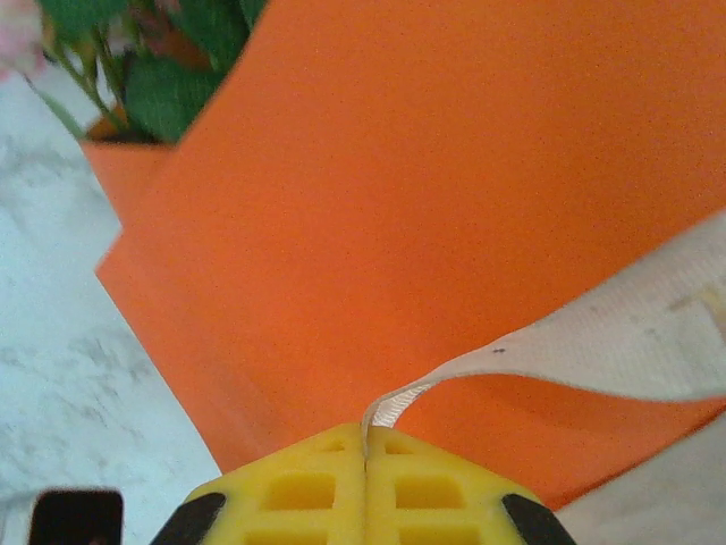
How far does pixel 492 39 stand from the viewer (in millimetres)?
89

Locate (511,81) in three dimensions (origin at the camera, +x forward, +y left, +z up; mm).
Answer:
(90, -30, 40)

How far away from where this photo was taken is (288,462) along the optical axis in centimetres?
7.4

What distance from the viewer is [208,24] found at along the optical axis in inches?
5.43

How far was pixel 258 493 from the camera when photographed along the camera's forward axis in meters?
0.065

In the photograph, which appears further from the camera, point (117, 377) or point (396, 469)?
point (117, 377)

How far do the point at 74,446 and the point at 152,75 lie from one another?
1.022ft

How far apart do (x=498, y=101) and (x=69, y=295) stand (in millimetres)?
297

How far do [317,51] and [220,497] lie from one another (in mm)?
92

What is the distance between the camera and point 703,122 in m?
0.082

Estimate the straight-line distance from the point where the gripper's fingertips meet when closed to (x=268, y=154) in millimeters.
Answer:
75

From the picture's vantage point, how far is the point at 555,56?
0.284 ft

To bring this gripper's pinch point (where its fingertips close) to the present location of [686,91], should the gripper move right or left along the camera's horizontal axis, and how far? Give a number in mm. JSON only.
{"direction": "right", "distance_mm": 60}

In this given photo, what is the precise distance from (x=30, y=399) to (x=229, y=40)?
0.352m

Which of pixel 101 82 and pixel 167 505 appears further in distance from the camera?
pixel 167 505

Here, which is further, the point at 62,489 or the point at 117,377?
the point at 117,377

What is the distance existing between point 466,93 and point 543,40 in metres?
0.017

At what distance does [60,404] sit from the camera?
13.08 inches

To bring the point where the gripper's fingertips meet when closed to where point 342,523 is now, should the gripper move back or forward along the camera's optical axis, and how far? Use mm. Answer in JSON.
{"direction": "back", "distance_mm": 36}

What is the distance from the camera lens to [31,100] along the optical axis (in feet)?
0.819

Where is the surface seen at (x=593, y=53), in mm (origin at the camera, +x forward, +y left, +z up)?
(85, -44, 43)

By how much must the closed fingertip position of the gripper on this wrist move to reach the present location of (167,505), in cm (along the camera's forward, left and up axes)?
(21.2, 13.6, -12.2)

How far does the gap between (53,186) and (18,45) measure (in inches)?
4.83

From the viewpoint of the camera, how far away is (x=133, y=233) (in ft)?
0.505

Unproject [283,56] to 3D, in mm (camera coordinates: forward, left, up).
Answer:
(105, 19, 52)

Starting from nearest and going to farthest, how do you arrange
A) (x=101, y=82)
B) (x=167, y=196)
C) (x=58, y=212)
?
(x=167, y=196)
(x=101, y=82)
(x=58, y=212)

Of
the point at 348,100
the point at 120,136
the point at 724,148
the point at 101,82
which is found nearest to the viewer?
the point at 724,148
